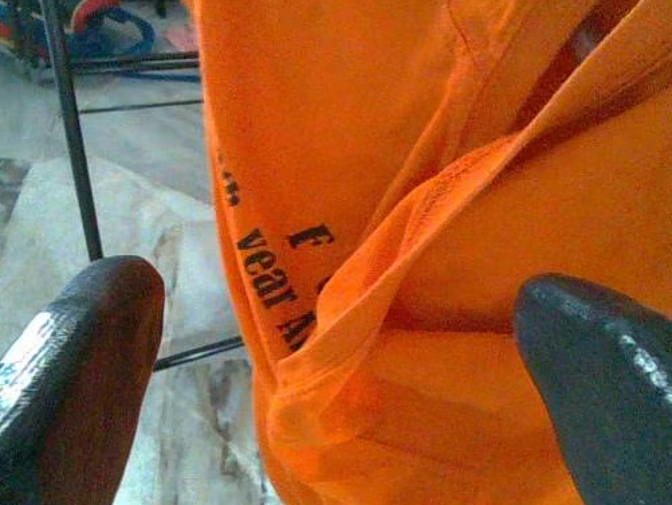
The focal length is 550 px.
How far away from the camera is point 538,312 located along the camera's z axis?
0.309ft

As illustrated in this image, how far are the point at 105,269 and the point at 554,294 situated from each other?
7.3 centimetres

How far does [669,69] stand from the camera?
0.364ft

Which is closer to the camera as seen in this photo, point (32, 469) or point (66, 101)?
point (32, 469)

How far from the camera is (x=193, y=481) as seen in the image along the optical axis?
743 millimetres

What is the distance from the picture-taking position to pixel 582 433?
0.083 meters

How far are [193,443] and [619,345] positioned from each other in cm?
78.9

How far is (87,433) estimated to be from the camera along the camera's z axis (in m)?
0.066

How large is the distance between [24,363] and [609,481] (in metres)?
0.077

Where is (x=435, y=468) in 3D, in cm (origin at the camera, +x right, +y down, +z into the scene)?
(3.3, 7.2, 18.4)

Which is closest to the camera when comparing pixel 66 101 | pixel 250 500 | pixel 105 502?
pixel 105 502

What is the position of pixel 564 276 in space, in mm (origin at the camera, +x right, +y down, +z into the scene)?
(39, 4, 96)

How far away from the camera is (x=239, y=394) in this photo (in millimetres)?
846

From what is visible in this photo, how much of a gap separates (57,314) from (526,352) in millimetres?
78

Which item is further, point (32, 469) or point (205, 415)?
point (205, 415)

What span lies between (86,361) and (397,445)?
14.1cm

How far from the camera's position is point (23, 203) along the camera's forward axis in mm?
972

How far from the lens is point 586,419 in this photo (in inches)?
3.20

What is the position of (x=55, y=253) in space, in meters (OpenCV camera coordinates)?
(-0.487, 0.001, 0.923)

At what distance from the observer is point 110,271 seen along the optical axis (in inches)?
3.36

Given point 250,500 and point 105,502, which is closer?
point 105,502

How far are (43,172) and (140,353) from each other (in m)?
1.097

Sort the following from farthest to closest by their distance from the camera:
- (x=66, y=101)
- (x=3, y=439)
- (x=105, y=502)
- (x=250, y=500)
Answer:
1. (x=250, y=500)
2. (x=66, y=101)
3. (x=105, y=502)
4. (x=3, y=439)
